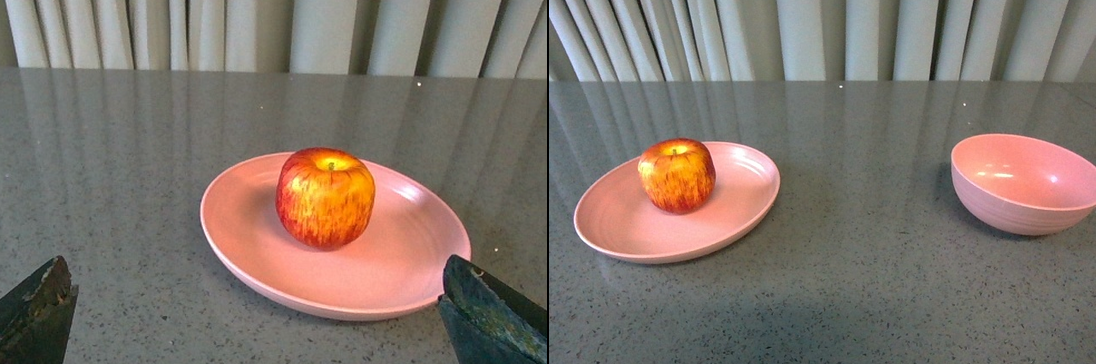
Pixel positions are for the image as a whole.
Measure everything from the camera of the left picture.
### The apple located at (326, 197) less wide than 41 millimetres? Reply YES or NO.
NO

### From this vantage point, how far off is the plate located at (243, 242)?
340 millimetres or so.

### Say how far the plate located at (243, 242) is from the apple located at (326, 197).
I'd say 76 millimetres.

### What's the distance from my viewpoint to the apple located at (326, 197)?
The apple located at (326, 197) sits about 301 millimetres away.

